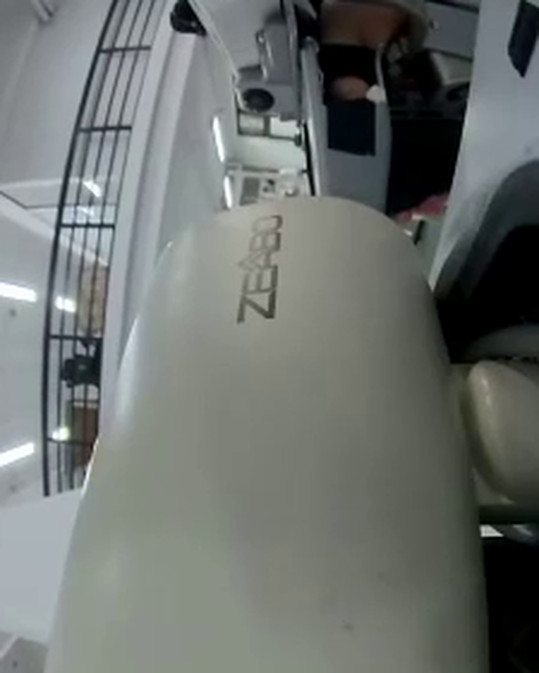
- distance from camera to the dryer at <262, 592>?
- 1.8 inches.
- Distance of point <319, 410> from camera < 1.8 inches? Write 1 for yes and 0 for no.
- 0
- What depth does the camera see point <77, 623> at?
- 1.8 inches.
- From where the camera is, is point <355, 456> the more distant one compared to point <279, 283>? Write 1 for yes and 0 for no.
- 0
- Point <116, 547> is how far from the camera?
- 2.1 inches.
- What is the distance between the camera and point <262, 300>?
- 3.3 inches.
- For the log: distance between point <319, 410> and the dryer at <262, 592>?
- 1.3 inches.
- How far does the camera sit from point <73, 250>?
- 168.1 inches.
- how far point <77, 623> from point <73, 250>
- 195.4 inches.
